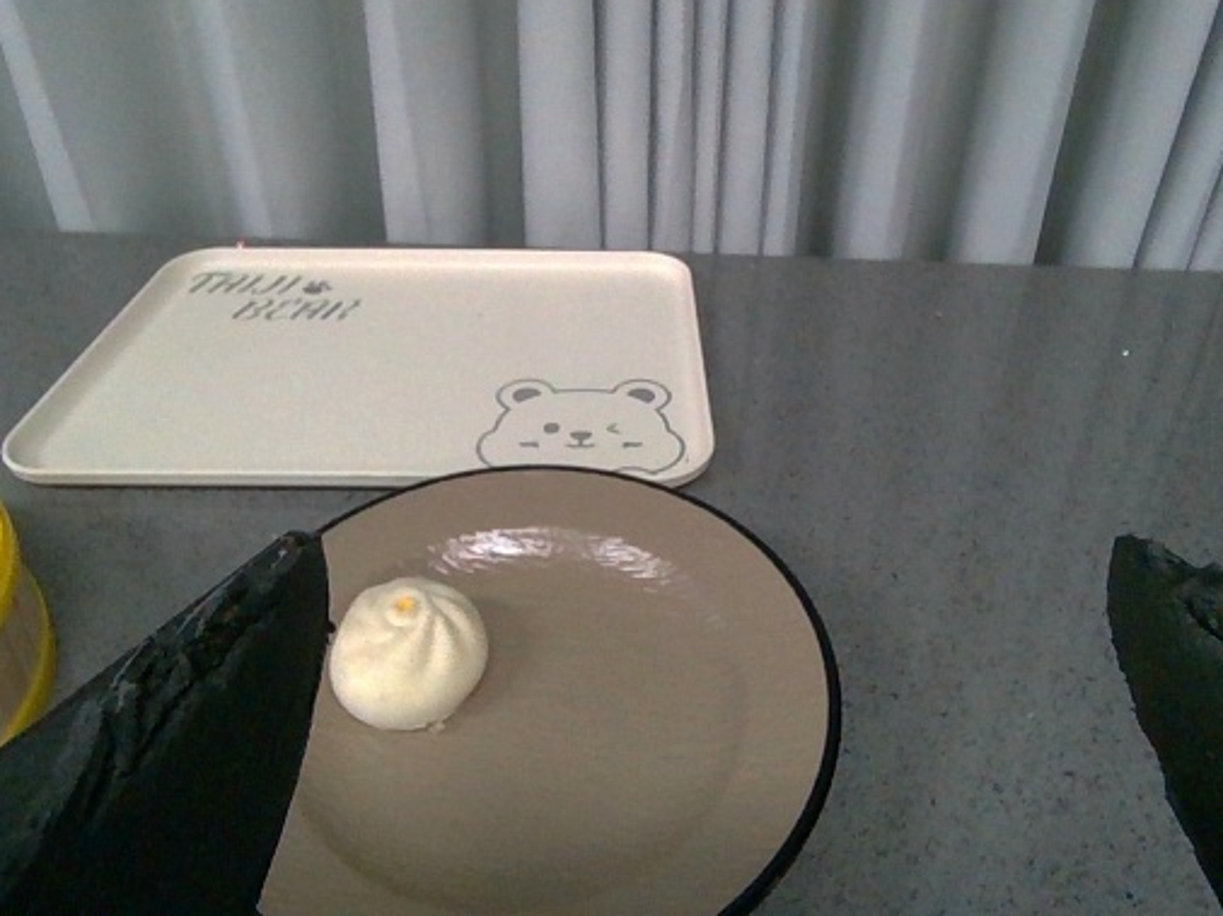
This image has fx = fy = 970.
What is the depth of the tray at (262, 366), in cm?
58.3
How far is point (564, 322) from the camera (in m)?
0.644
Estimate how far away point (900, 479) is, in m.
0.503
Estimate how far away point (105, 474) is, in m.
0.487
